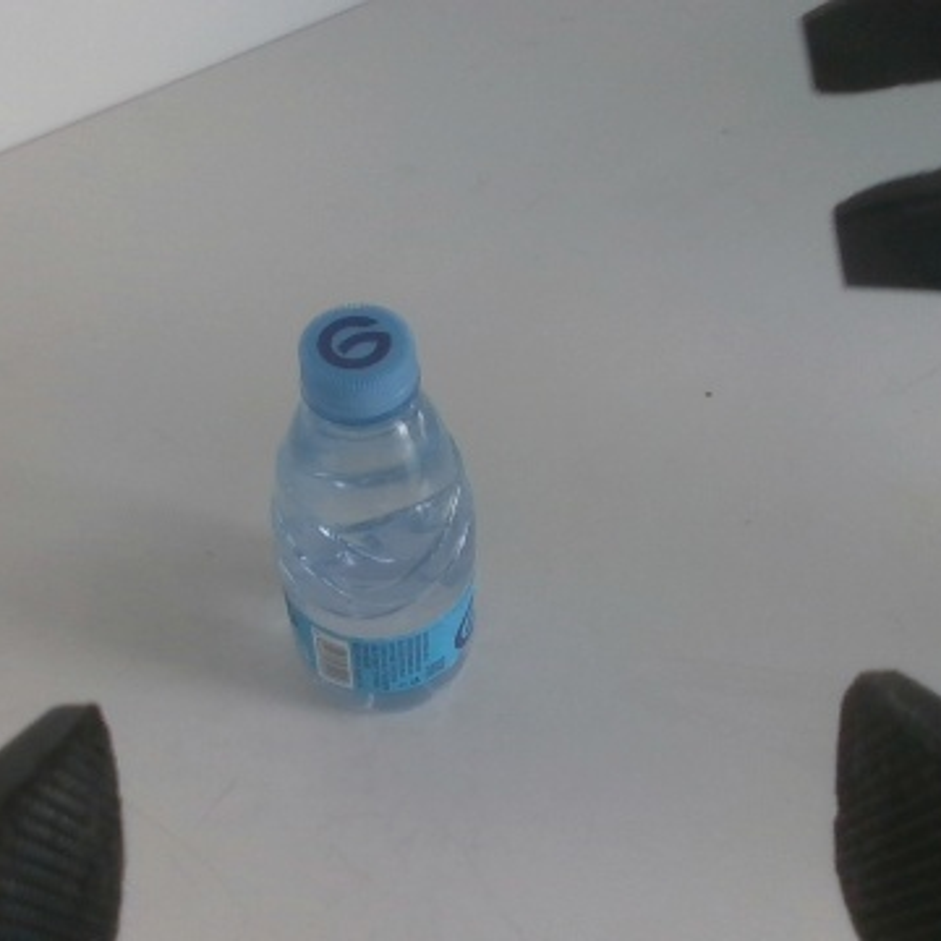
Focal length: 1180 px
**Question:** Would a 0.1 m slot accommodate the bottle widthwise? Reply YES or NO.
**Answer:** YES.

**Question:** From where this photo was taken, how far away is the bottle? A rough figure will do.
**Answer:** 0.34 m.

